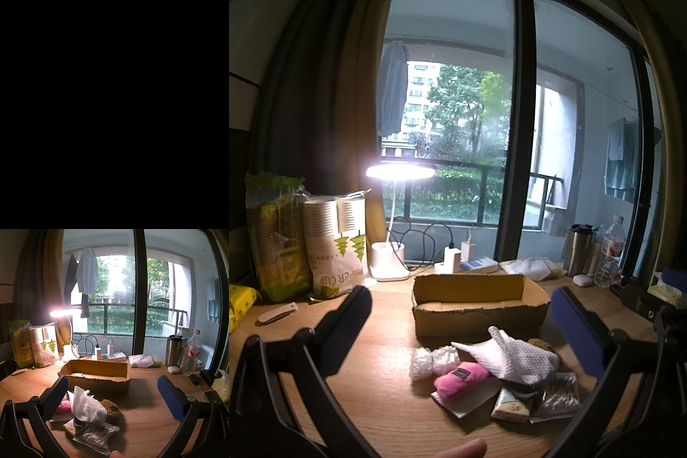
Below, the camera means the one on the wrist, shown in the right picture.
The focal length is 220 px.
[INFO] range delta the spot at 371,222 minus the spot at 513,299: 8 cm
[INFO] range delta the box at 478,310 minus the white card at 471,398: 12 cm
[INFO] range delta the spot at 481,245 minus the spot at 295,173: 40 cm
[INFO] range delta the spot at 626,252 minus the spot at 494,100: 27 cm
[INFO] true distance the box at 478,310 to the white card at 471,398: 15 cm
